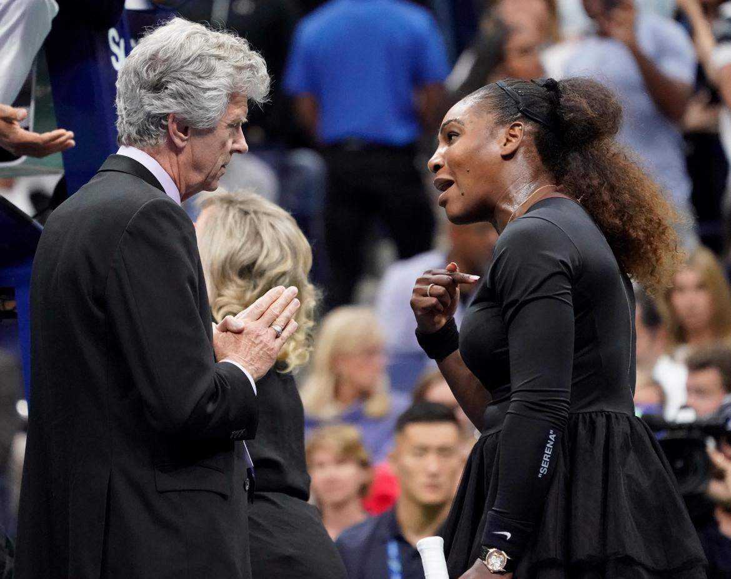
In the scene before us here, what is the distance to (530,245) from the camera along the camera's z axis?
5.57 m

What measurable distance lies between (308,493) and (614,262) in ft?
5.25

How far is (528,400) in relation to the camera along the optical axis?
17.8ft

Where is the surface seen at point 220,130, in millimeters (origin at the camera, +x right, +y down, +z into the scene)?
(-318, -350, 5832)

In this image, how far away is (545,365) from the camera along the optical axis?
17.8 feet

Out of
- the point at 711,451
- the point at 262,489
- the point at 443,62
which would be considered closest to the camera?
the point at 262,489

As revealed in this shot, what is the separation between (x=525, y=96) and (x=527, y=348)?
3.07 feet

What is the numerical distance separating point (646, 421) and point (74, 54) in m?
2.13

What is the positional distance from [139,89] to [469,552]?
124 centimetres

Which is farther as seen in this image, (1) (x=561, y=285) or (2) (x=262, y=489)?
(2) (x=262, y=489)

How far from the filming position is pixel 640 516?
560cm

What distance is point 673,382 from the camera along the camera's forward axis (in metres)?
12.2

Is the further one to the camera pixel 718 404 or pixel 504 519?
pixel 718 404

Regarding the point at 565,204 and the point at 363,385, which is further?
the point at 363,385

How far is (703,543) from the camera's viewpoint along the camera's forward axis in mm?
8539

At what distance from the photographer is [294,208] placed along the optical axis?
1631 centimetres

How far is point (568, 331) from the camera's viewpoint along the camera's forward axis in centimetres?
544

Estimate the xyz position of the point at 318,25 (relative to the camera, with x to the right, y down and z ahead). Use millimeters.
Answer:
(-277, -1568, 15773)

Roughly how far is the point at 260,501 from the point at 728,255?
25.7 feet

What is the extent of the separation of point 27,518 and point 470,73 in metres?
8.62

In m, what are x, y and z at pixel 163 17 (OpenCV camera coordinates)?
(-0.63, -0.85, 8.24)

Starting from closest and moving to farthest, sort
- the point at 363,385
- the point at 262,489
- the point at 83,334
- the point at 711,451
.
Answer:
the point at 83,334 < the point at 262,489 < the point at 711,451 < the point at 363,385

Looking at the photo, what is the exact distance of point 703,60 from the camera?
1487 cm
